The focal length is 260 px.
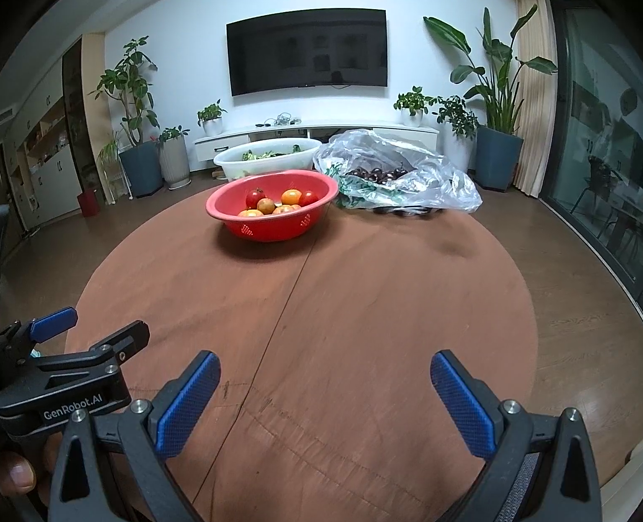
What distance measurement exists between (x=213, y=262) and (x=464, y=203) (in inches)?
13.19

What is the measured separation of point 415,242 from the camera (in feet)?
1.115

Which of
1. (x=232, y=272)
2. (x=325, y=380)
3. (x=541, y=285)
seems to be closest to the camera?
(x=325, y=380)

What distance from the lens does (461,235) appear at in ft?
1.168

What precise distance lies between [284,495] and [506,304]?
0.288m

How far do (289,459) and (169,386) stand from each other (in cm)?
11.2

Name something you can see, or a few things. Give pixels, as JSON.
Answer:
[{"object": "open plastic bag", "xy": [428, 185]}]

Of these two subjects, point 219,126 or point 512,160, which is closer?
point 512,160

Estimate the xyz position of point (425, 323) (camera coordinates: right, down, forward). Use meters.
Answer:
(0.100, 0.059, 0.226)

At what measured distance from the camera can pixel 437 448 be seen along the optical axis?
13.0 centimetres

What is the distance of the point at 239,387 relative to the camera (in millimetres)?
180

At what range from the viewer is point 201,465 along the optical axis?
4.87 inches

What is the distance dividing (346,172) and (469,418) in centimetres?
42.3

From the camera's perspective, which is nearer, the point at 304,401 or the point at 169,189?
the point at 304,401

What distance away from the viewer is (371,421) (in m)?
0.155

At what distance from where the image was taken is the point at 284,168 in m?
0.451

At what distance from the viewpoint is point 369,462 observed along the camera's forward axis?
5.08 inches

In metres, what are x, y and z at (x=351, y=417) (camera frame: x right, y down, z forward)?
(0.021, 0.112, 0.159)
